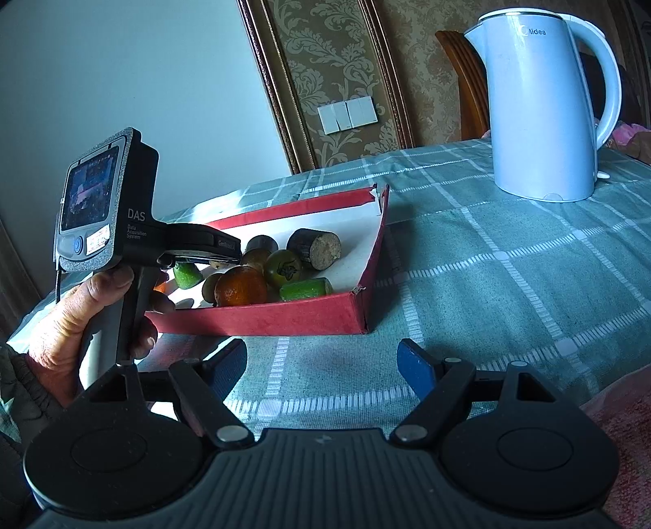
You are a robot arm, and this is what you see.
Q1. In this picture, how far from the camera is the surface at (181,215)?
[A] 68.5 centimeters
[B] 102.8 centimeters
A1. [A]

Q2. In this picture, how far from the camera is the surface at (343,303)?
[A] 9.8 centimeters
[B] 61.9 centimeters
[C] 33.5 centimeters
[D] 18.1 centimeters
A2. [D]

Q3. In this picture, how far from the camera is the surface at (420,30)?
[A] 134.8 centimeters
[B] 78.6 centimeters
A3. [B]

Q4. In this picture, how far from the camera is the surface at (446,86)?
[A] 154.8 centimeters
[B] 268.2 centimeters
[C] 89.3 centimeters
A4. [C]

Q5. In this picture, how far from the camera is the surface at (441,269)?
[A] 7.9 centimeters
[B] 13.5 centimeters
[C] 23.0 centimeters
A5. [C]

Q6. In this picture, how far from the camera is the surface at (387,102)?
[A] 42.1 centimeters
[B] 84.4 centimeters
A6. [B]

